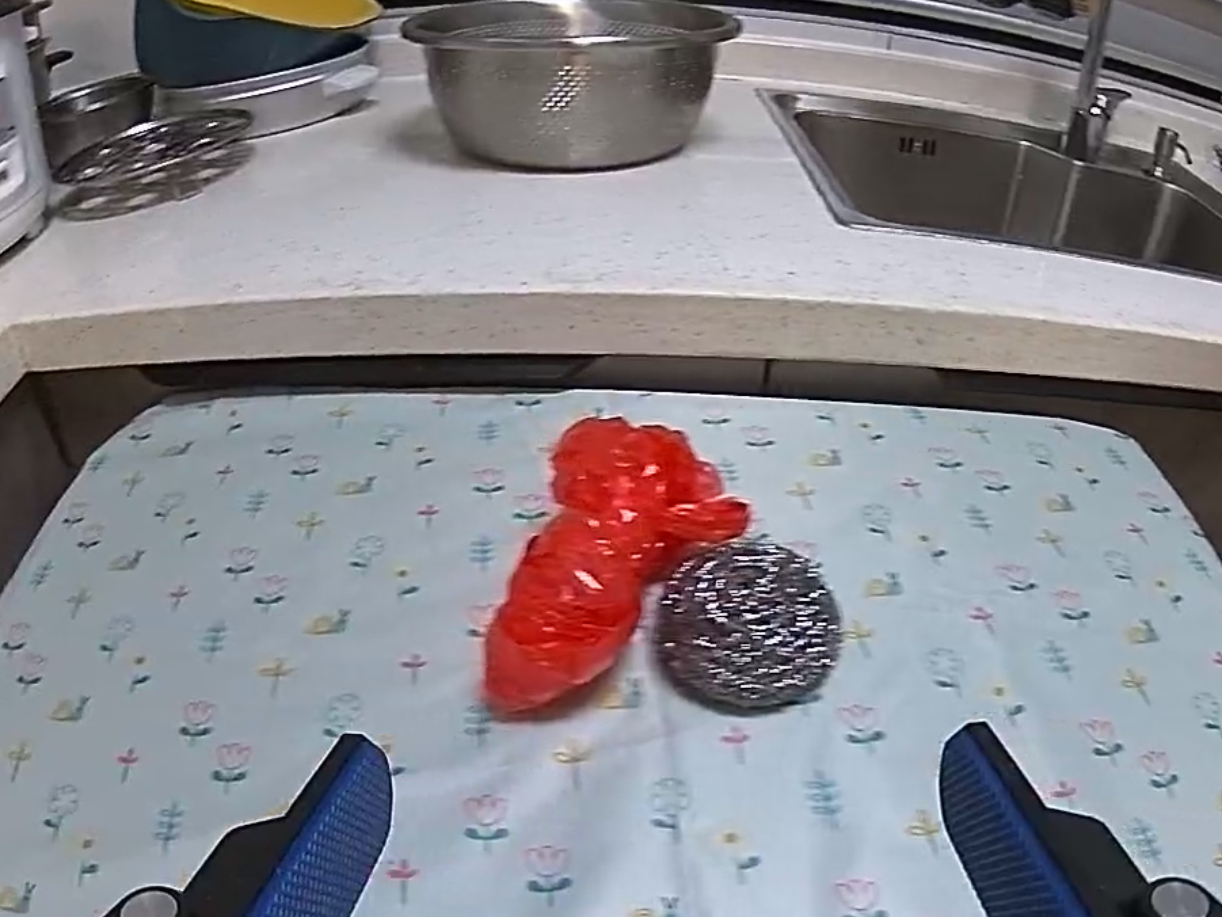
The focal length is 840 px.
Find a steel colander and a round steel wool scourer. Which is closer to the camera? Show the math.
Steel colander: pixel (573, 76), depth: about 53.2 cm
Round steel wool scourer: pixel (749, 626), depth: about 31.6 cm
Comparison: 31.6 < 53.2
Closer to the camera: round steel wool scourer
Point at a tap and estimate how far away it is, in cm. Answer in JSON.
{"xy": [1091, 46], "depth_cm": 73.7}
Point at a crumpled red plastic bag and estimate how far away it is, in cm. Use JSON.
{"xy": [604, 564], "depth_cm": 28.9}
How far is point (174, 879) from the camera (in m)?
0.250
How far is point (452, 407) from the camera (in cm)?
47.6
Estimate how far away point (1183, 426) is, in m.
0.534
